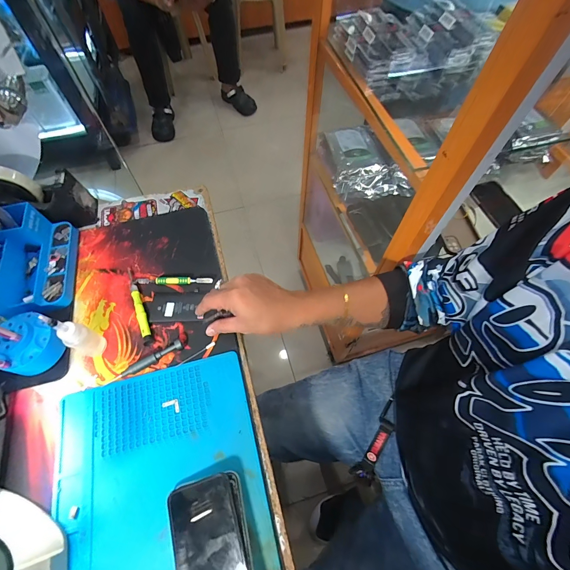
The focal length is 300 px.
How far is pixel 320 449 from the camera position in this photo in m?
0.528

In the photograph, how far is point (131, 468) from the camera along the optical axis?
357mm

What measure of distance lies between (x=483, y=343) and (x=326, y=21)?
0.592 meters

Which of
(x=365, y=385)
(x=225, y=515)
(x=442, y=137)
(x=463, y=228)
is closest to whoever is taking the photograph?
(x=225, y=515)

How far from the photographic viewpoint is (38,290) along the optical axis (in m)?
0.433

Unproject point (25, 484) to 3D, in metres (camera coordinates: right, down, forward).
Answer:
(-0.300, 0.230, 0.350)

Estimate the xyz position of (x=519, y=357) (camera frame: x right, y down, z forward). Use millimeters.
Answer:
(199, 62, 257)

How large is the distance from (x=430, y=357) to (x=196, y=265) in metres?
0.411

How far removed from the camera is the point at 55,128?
1422 mm

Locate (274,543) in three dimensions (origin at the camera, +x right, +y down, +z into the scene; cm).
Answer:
(-1.1, 27.7, 32.5)

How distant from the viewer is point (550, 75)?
25.2 centimetres

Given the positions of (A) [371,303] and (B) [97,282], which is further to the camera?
(B) [97,282]

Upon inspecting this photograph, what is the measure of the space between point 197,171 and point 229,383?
5.521 feet

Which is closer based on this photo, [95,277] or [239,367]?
[239,367]

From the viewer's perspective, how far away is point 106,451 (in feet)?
1.193

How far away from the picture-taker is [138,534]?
328mm

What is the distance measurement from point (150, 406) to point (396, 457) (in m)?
0.380

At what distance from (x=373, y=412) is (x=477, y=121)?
436 millimetres

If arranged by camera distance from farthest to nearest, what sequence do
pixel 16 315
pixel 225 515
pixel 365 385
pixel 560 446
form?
pixel 365 385 > pixel 16 315 > pixel 225 515 > pixel 560 446

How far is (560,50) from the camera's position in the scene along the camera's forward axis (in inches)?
9.19

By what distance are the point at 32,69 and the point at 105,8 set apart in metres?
1.000

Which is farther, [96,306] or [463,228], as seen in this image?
[463,228]

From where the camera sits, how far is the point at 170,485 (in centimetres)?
35.0
